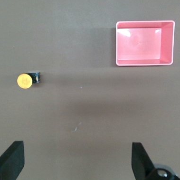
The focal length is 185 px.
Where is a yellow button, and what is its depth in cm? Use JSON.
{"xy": [26, 81], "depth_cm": 47.1}
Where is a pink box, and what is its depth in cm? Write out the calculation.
Position in the image: (145, 43)
Endpoints: (116, 43), (174, 42)
Size in pixels = sqrt((174 - 116)^2 + (43 - 42)^2) = 58 px
True size: about 15.3 cm
Depth = focal length * true size / size in pixels = 185 * 15.3 / 58 = 48.8 cm
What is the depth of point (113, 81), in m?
0.547
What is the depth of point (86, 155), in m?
0.589
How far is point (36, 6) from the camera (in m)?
0.514
